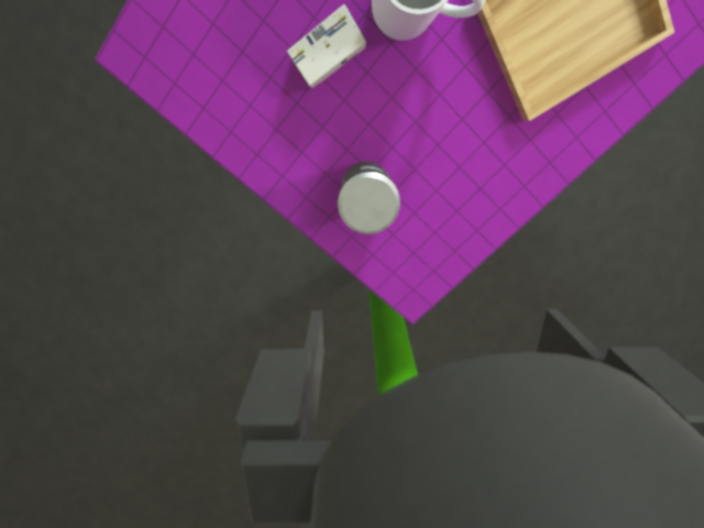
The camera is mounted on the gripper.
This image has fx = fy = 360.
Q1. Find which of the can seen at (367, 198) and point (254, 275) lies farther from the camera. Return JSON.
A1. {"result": "point (254, 275)"}

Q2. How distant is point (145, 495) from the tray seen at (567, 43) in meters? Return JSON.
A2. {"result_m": 2.72}

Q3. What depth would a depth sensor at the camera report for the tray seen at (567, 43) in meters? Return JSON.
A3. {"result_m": 0.43}

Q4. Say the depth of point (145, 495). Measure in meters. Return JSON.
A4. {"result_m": 2.08}

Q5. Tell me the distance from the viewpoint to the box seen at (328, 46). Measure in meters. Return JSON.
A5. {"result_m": 0.40}

